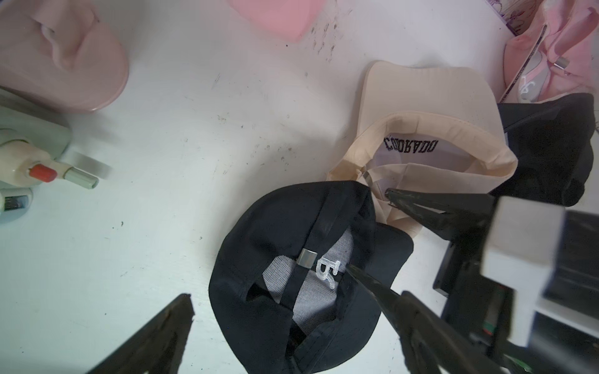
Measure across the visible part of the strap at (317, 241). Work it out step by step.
Real size ≈ 13.0 cm
Opposite edges: (287, 308), (341, 191)
Size in the image = √((341 - 287)² + (308 - 191)²) = 129 px
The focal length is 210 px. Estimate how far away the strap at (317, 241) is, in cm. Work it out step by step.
Depth = focal length × real size / size in the image = 210 × 13.0 / 129 = 21.2 cm
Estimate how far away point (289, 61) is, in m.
0.26
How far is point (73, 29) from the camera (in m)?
0.14
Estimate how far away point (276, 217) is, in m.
0.20
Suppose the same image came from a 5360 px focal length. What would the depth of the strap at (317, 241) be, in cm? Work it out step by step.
Depth = focal length × real size / size in the image = 5360 × 13.0 / 129 = 540.2 cm
